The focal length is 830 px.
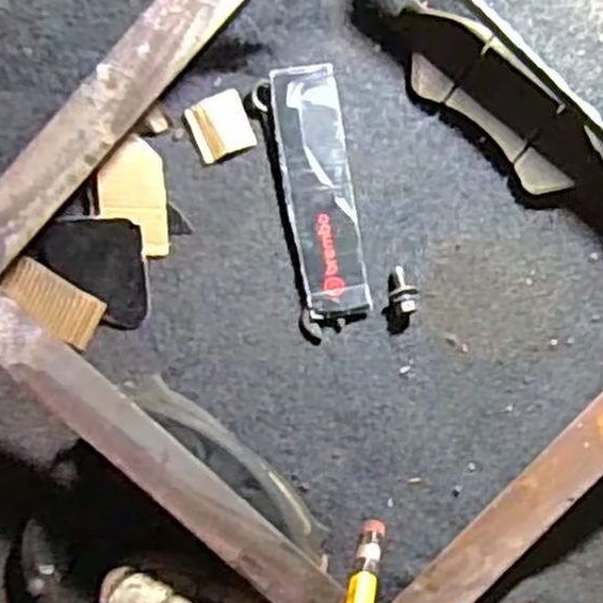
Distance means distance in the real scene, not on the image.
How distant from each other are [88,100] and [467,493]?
14.15 inches

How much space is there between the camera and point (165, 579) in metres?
0.60

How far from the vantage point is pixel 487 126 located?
0.56 meters

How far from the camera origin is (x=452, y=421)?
590 millimetres

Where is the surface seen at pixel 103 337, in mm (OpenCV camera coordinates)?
(-135, 26, 617)

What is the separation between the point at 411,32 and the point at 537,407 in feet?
0.90

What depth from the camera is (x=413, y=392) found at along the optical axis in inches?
23.26

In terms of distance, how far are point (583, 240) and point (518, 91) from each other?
0.365ft

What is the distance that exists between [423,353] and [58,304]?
257 millimetres

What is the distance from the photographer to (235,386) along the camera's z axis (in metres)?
0.60

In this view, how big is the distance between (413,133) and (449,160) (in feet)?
0.10

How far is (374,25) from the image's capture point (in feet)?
1.90

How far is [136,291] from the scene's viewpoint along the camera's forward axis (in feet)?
2.00

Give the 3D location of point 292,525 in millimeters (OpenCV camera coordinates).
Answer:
(-4, 155, 576)

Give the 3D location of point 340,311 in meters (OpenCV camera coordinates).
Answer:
(0.029, 0.008, 0.583)

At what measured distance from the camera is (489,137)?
0.56m

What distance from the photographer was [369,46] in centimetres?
58.1

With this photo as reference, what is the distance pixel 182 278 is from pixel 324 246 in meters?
0.10
